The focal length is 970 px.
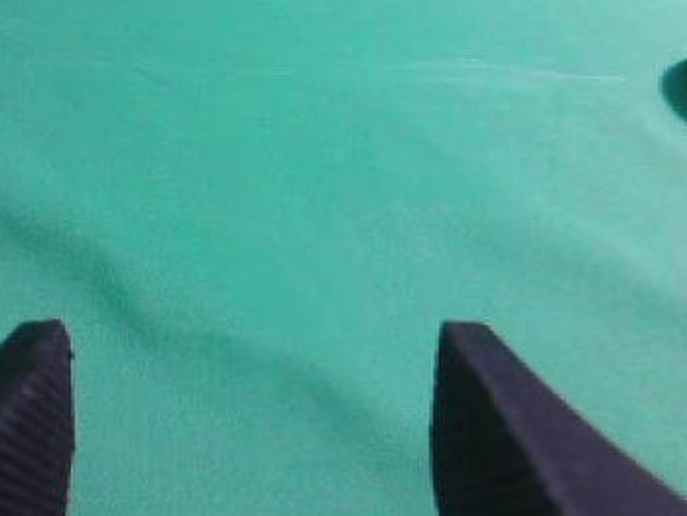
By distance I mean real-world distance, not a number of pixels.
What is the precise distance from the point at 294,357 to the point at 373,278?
3.7cm

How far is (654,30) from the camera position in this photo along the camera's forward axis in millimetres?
385

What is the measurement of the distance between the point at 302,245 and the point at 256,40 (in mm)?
105

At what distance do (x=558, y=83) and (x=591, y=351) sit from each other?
0.12 m

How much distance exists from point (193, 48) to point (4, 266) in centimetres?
12.0

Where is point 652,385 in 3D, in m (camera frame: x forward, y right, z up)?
(0.264, 0.078, -0.031)

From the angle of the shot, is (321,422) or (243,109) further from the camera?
(243,109)

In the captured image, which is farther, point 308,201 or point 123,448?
point 308,201

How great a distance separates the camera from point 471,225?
0.30 metres

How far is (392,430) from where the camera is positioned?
24.3 centimetres

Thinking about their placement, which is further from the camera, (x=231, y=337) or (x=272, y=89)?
(x=272, y=89)

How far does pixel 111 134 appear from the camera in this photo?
305mm

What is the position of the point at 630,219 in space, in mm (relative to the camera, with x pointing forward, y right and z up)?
(306, 86, 12)

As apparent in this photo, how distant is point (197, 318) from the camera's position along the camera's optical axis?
10.18 inches

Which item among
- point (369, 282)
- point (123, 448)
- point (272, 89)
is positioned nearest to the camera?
point (123, 448)

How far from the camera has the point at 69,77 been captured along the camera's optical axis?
0.32 metres

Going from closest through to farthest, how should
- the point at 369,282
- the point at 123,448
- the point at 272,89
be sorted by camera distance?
the point at 123,448 < the point at 369,282 < the point at 272,89

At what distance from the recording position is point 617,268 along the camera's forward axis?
291 mm

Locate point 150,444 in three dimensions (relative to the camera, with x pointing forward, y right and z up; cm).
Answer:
(23.2, -4.6, -4.4)

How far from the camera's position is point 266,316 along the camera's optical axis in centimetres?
26.2

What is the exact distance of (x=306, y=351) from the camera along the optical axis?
256 millimetres

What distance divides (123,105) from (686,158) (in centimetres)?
18.6

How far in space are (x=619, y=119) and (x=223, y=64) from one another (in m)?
0.14
